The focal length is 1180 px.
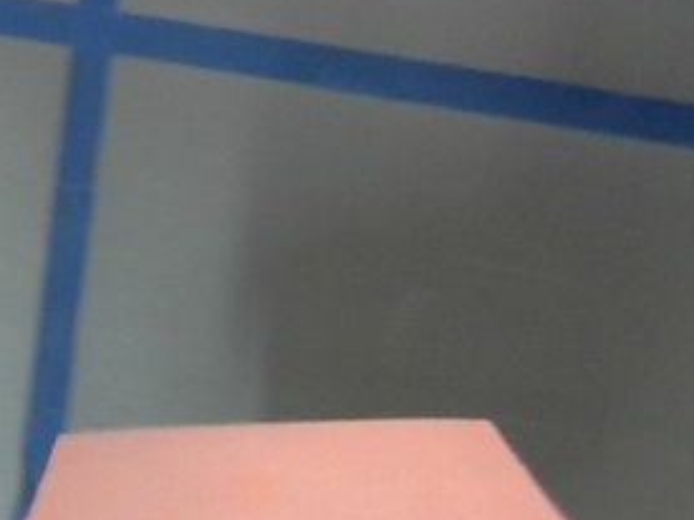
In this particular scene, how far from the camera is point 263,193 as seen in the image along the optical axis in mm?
279

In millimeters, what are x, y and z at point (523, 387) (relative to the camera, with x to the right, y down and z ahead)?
(41, 30, 284)

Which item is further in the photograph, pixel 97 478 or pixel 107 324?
pixel 107 324

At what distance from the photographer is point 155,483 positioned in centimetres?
12.9

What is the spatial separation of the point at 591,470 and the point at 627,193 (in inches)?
2.57

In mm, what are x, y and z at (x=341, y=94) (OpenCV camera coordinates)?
(-2, -38, 278)

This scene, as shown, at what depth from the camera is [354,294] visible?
0.281 m

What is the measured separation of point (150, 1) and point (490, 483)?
17.9 cm

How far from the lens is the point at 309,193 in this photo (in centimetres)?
27.9

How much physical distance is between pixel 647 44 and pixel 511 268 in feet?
0.190

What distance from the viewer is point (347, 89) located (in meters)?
0.278

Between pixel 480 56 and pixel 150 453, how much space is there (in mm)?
163

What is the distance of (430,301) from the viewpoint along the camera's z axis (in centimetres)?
28.2

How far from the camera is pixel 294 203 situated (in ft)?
0.916

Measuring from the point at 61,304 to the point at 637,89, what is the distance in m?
0.141

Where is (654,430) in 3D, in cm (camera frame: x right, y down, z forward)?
(7.2, 4.0, 28.6)

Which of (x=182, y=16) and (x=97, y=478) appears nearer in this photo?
(x=97, y=478)

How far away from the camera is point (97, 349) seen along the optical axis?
27.9 centimetres

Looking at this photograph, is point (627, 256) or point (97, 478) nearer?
point (97, 478)

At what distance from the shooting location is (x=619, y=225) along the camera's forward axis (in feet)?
0.927

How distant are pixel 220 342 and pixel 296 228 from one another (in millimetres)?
32
